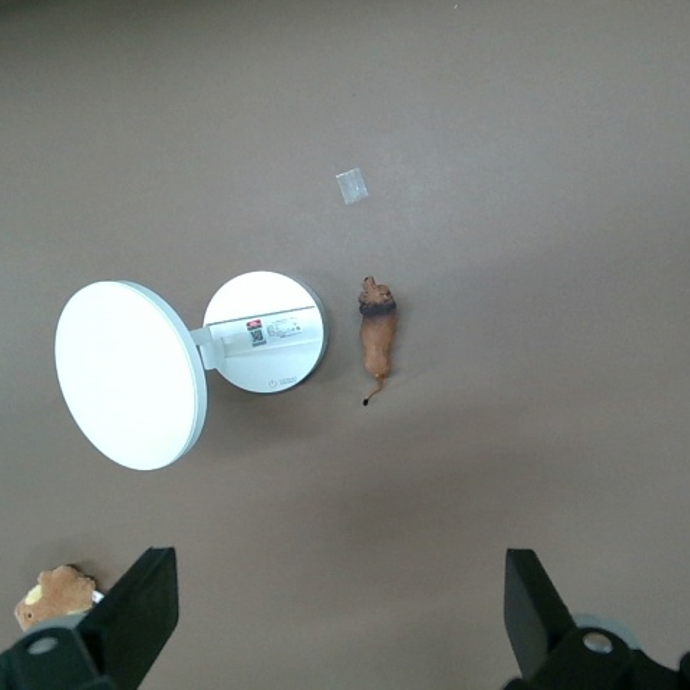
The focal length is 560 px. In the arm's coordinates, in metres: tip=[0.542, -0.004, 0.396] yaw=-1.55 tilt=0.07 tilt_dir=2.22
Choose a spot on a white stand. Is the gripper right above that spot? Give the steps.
White stand: at (263, 329)
Going straight down, the gripper lands at: (392, 360)
Gap right in the image ~ -0.123 m
Gap up in the image ~ 0.036 m
Image right, in the arm's axes = (cos(yaw), sin(yaw)) = (cos(-1.55), sin(-1.55)) = (0.021, -1.000)
Image up, in the arm's axes = (-sin(yaw), cos(yaw)) = (1.000, 0.021)
Move = gap right * image right + gap up * image up = -0.123 * (0.021, -1.000) + 0.036 * (1.000, 0.021) = (0.033, 0.124) m
Target = tip + move = (0.542, -0.004) + (0.033, 0.124) = (0.575, 0.120) m
Length of the move = sqrt(0.033**2 + 0.124**2) = 0.128 m
Lined up (within 0.02 m)? 0.128 >= 0.02, so no
